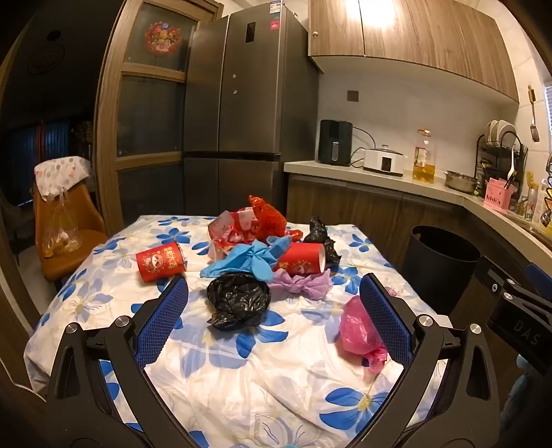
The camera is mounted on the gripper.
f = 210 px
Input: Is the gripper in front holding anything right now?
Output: No, it looks open and empty
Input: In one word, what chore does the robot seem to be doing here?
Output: Tidying
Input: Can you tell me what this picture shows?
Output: Robot gripper jaws reach toward a kitchen table with a blue-flowered cloth, scattered with crumpled bags in several colours and red cylindrical objects, with a fridge and counter behind.
Input: Could you estimate how far the purple bag @ (304,284) is from the camera, in centimeters?
Output: 34.0
